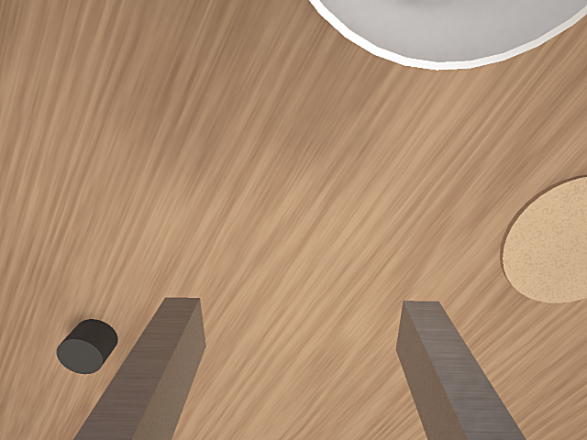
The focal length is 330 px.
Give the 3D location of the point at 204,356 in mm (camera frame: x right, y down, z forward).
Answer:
(-76, 117, 282)

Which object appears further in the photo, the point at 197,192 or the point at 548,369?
the point at 548,369

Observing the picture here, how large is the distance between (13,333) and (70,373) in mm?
58

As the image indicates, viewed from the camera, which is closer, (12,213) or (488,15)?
(488,15)

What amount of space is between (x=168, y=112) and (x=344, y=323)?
202mm

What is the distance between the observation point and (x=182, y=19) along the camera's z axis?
18.8 cm

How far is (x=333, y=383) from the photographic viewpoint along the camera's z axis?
0.29 meters

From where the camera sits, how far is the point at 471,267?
0.24 meters

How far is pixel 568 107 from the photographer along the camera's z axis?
0.20 meters

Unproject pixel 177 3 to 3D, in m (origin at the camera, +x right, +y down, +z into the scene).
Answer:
(-0.065, -0.121, 0.185)

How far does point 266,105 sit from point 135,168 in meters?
0.10

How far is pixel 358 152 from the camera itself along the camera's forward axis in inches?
8.44

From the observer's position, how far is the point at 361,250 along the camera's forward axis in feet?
0.79

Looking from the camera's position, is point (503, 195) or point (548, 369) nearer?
point (503, 195)

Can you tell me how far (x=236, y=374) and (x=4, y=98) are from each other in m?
0.26

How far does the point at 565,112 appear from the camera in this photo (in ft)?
0.67

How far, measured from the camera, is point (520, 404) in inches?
11.72
